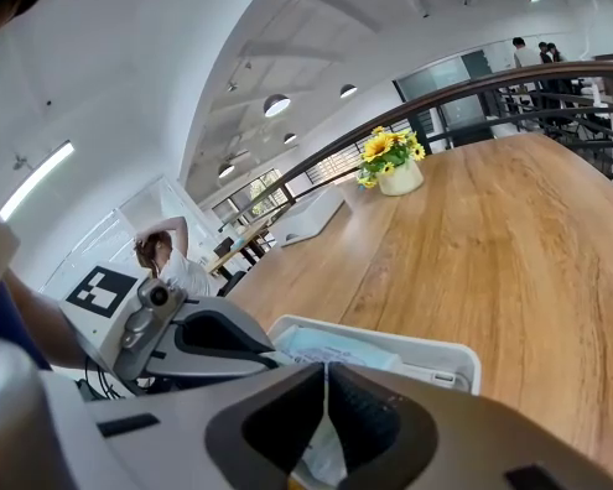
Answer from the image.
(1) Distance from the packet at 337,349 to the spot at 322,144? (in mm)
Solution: 7223 mm
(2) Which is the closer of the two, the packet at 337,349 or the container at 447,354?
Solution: the container
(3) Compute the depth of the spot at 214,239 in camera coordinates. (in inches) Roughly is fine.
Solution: 126 in
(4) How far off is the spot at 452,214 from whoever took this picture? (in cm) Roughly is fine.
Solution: 28 cm
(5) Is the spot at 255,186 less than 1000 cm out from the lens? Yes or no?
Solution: yes
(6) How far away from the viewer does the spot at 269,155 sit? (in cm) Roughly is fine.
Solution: 603 cm
